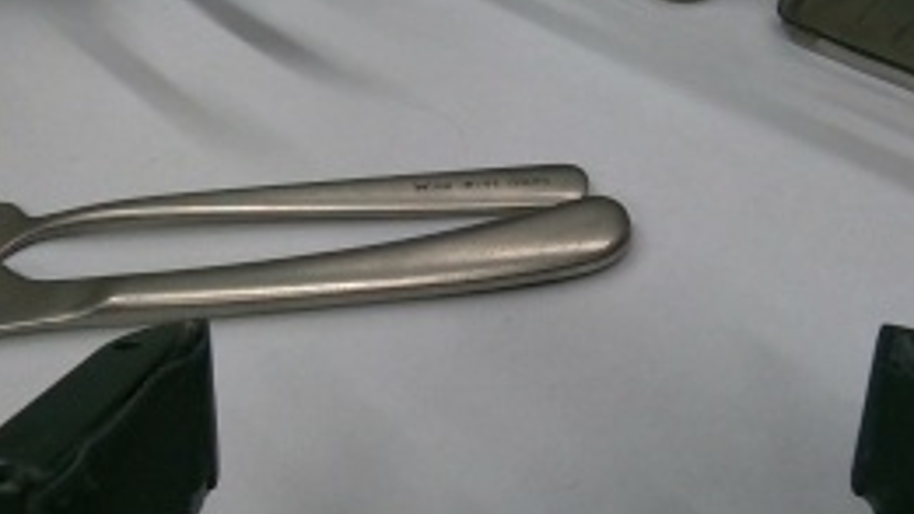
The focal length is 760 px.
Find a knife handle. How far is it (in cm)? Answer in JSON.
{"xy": [558, 243], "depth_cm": 15.4}
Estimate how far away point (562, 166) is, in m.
0.170
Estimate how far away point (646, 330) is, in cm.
14.3
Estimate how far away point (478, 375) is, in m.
0.141
